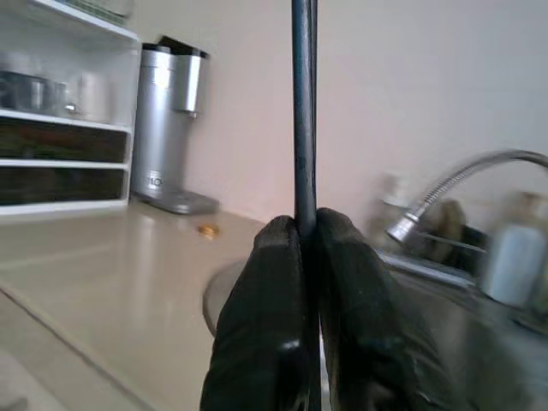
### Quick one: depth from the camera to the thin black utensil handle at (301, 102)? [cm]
9.0

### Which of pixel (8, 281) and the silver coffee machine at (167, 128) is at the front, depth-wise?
pixel (8, 281)

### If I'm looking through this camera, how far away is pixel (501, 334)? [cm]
46.6

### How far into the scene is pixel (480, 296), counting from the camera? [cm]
56.4

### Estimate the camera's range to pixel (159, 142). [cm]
83.8

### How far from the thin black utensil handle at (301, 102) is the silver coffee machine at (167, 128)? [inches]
31.9

